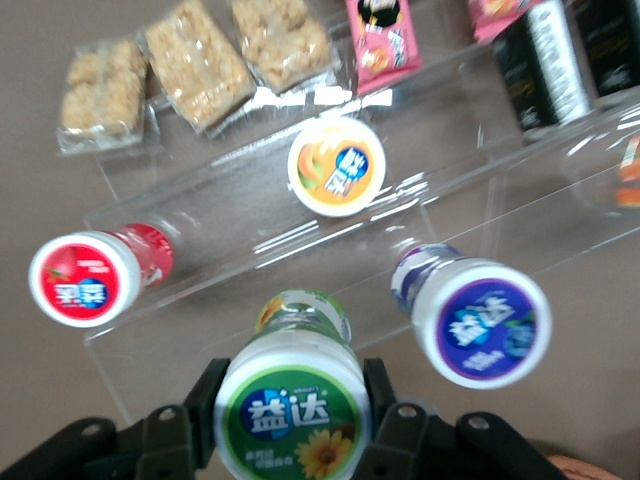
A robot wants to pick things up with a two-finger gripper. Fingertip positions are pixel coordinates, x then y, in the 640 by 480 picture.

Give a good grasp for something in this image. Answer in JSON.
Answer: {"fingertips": [[287, 128], [379, 209]]}

